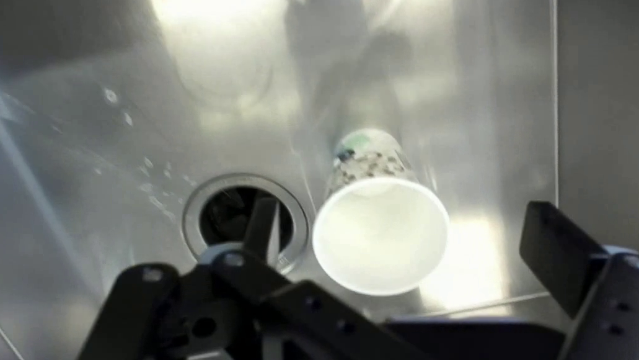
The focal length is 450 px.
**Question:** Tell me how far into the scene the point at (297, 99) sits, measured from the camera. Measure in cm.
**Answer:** 36.3 centimetres.

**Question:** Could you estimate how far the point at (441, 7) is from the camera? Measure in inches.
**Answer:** 13.0 inches.

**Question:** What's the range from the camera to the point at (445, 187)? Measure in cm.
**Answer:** 40.3 centimetres.

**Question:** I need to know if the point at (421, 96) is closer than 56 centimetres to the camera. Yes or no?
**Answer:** Yes.

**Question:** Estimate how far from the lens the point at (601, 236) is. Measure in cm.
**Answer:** 42.1 centimetres.

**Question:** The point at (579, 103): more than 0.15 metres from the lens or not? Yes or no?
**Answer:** Yes.

